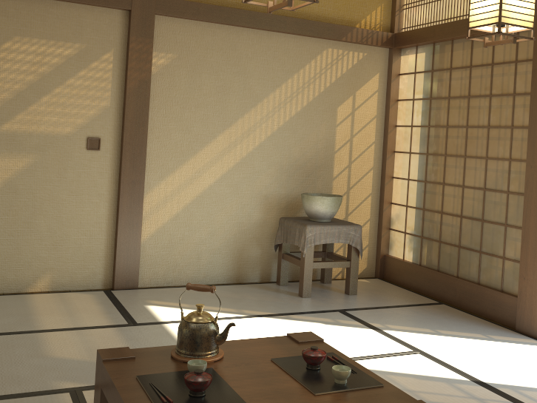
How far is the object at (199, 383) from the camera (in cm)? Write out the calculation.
Endpoints: (184, 379), (212, 379)
Physical size ≈ 9.8 cm
Size in pixels = 212 − 184 = 28 px
Focal length ≈ 660 px
Depth = focal length × physical size / size in pixels = 660 × 9.8 / 28 = 231.0 cm
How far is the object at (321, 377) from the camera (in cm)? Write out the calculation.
Endpoints: (271, 359), (382, 386)
Physical size ≈ 45.9 cm
Size in pixels = √((382 − 271)² + (386 − 359)²) = 114 px
Depth = focal length × physical size / size in pixels = 660 × 45.9 / 114 = 265.7 cm
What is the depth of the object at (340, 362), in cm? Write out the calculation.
Endpoints: (329, 354), (355, 373)
Physical size ≈ 13.6 cm
Size in pixels = √((355 − 329)² + (373 − 354)²) = 32 px
Depth = focal length × physical size / size in pixels = 660 × 13.6 / 32 = 280.5 cm
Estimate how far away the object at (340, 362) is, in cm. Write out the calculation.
Endpoints: (326, 354), (356, 372)
Physical size ≈ 14.3 cm
Size in pixels = √((356 − 326)² + (372 − 354)²) = 35 px
Depth = focal length × physical size / size in pixels = 660 × 14.3 / 35 = 269.7 cm
